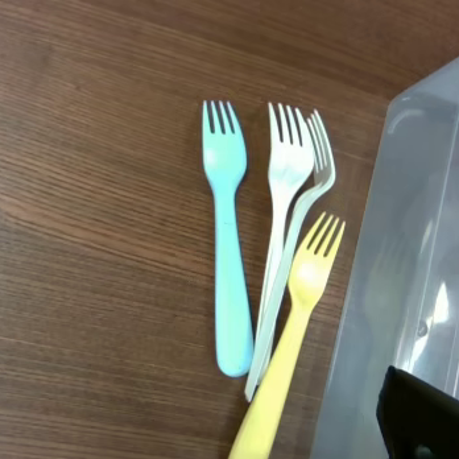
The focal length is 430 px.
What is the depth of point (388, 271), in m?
0.272
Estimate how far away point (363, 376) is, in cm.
26.2
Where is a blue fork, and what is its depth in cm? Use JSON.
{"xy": [223, 145], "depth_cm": 24.2}
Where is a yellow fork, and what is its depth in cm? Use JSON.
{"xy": [321, 244], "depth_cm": 26.0}
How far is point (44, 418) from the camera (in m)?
0.220
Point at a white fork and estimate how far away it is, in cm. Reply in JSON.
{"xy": [323, 157], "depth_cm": 24.9}
